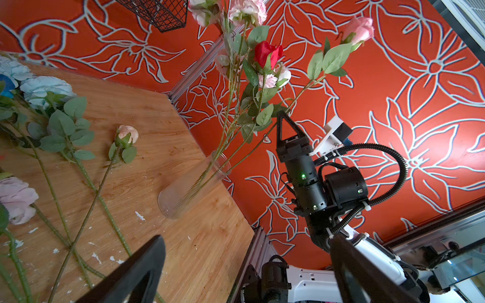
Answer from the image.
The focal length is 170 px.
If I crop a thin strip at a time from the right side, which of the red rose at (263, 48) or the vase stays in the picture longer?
The vase
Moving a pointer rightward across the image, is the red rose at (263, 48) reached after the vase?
Yes
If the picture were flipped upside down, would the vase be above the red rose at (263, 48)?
Yes
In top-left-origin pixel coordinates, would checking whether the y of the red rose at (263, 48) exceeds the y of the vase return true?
No
